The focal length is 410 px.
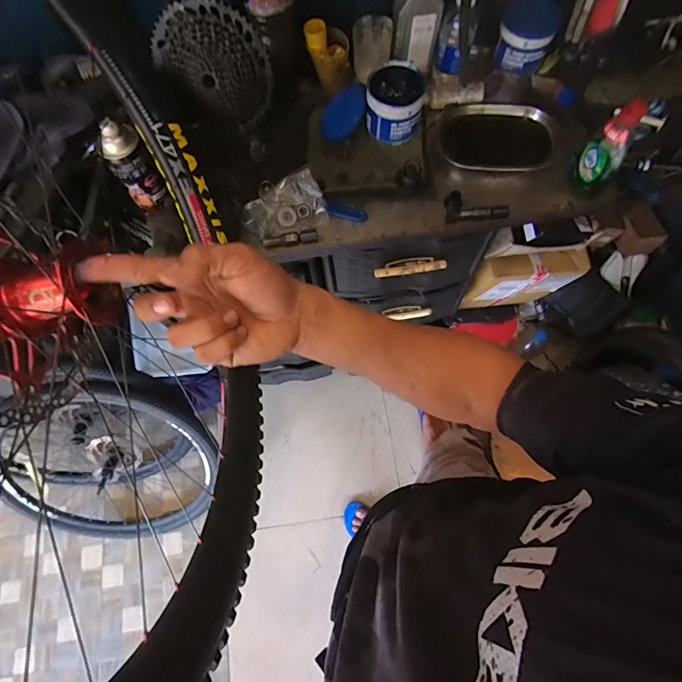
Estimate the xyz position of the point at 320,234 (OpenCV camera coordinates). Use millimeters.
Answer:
(-35, -185, 718)

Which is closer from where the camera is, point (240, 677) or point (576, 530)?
point (576, 530)

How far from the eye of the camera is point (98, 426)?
1218 mm

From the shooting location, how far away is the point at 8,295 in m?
0.318

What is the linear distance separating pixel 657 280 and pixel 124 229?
1380mm

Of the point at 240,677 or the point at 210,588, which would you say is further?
the point at 240,677

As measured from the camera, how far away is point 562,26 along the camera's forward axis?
75.9 centimetres

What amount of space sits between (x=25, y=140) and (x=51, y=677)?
154.4cm

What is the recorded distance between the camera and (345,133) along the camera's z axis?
749 millimetres

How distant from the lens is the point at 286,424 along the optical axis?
4.811 feet

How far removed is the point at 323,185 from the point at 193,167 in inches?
9.26

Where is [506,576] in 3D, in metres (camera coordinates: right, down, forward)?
(0.100, 0.142, 0.250)

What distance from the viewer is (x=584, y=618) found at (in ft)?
0.632

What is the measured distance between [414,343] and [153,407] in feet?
2.970

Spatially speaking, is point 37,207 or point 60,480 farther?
point 60,480

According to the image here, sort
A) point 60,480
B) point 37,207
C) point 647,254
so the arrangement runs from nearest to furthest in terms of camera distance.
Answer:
point 37,207 < point 647,254 < point 60,480

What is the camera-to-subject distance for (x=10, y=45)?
0.767 meters

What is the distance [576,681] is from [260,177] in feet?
2.604

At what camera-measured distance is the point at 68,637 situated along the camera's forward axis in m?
1.317

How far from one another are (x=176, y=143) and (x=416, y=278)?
0.530 m

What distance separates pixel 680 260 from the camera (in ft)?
3.654

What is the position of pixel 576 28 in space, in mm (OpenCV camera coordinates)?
(425, -564, 746)

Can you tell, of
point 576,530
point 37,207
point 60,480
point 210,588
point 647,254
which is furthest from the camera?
point 60,480
